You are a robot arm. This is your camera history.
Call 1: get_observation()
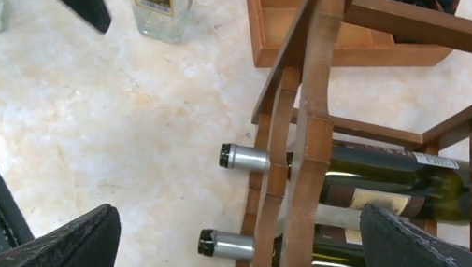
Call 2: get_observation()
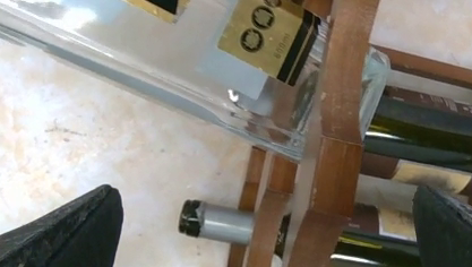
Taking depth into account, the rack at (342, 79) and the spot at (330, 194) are 4.6 centimeters apart.
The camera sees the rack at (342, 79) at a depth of 18.5 centimeters.
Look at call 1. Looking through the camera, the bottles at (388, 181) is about 41.6 centimeters away.
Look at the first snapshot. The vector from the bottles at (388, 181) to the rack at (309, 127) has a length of 23.1 centimeters.
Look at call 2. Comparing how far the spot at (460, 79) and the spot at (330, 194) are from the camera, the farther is the spot at (460, 79).
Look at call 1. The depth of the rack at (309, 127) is 22.6 centimeters.
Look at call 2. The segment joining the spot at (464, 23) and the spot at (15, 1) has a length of 39.8 centimeters.
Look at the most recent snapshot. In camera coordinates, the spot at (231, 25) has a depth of 20.0 centimeters.
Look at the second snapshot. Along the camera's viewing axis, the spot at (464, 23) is 44.6 centimeters out.
